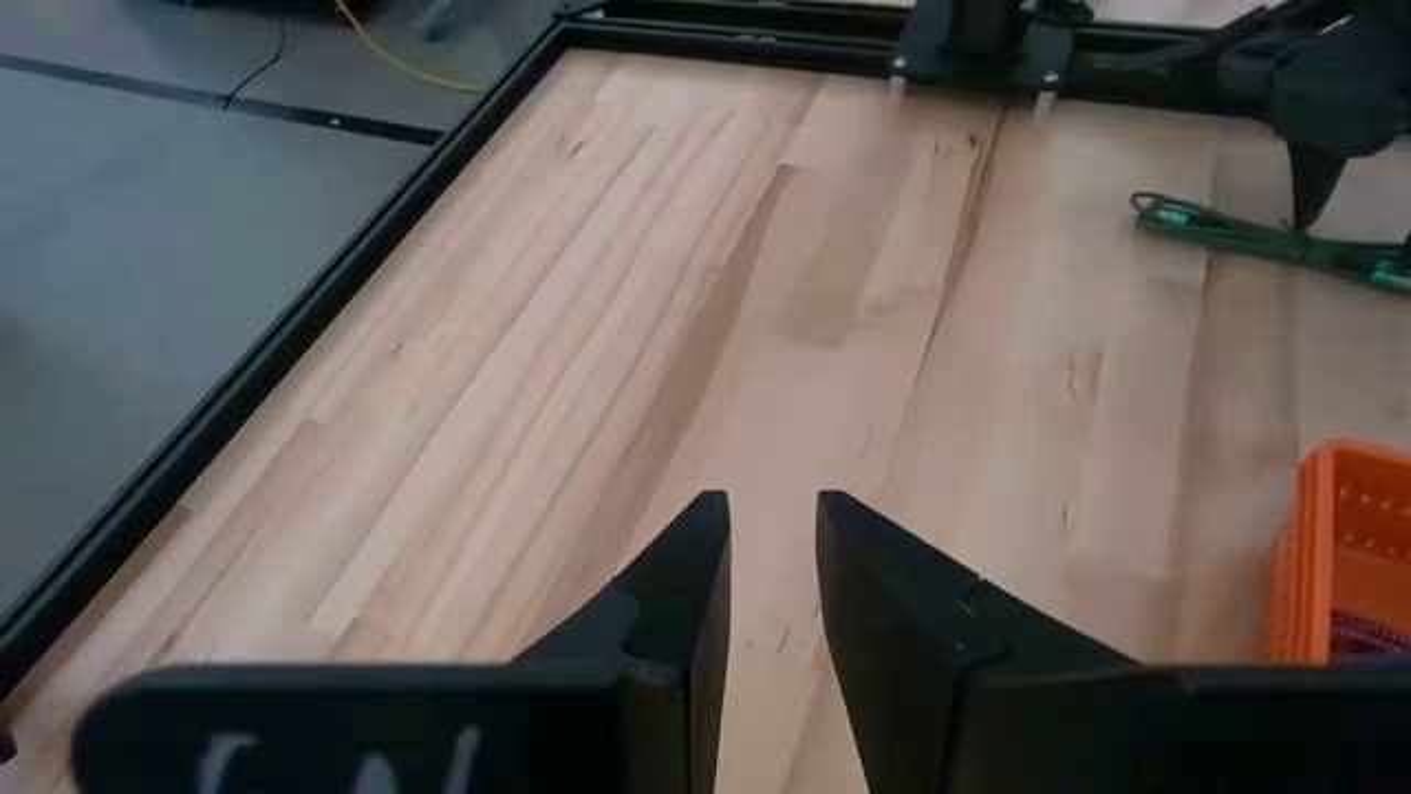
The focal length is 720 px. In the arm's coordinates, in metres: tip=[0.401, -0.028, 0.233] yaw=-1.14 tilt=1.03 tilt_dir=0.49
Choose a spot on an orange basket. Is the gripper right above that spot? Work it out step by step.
Orange basket: at (1359, 548)
Going straight down, the gripper lands: below the image
Offset right in the image ≈ 0.253 m
Offset up in the image ≈ 0.091 m
Image right, in the arm's axes = (cos(yaw), sin(yaw)) = (cos(-1.14), sin(-1.14)) = (0.418, -0.909)
Image up, in the arm's axes = (-sin(yaw), cos(yaw)) = (0.909, 0.418)
Move = offset right × image right + offset up × image up = 0.253 × (0.418, -0.909) + 0.091 × (0.909, 0.418) = (0.188, -0.192) m
New position = tip + move = (0.401, -0.028) + (0.188, -0.192) = (0.589, -0.220) m
Length of the move = √(0.188² + (-0.192)²) = 0.269 m
Lined up (within 0.02 m)? 0.269 ≥ 0.02, so no
